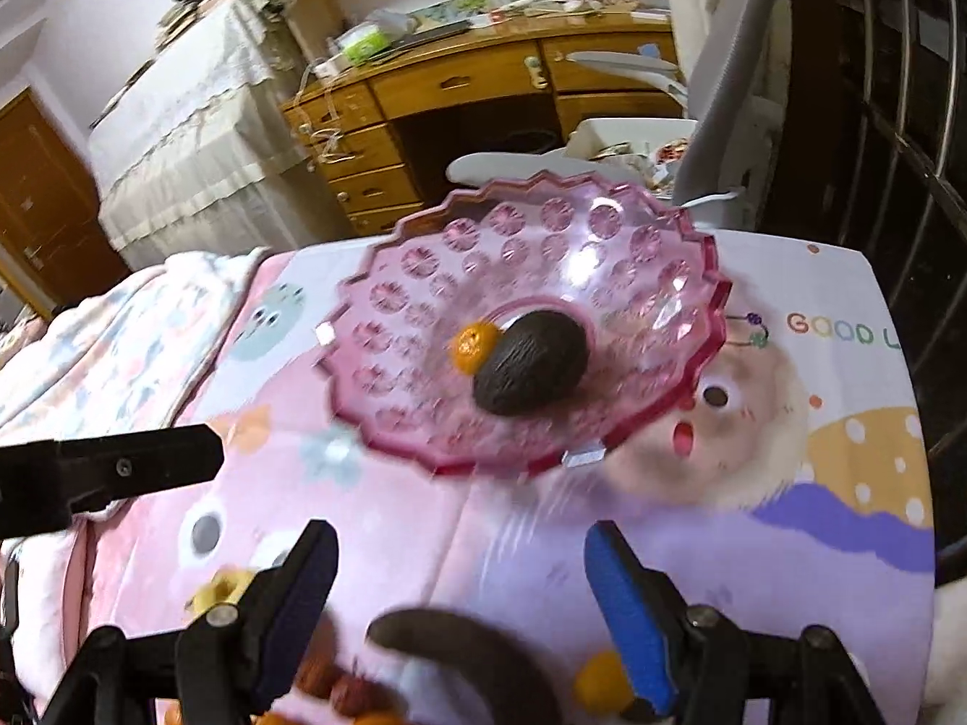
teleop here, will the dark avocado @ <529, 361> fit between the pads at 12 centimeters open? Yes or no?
Yes.
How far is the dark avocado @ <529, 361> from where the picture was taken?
Approx. 25.0 centimeters.
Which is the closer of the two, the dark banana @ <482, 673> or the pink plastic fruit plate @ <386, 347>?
The dark banana.
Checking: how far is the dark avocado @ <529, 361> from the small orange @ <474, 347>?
Approx. 5.2 centimeters.
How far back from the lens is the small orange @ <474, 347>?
Approx. 29.0 centimeters.
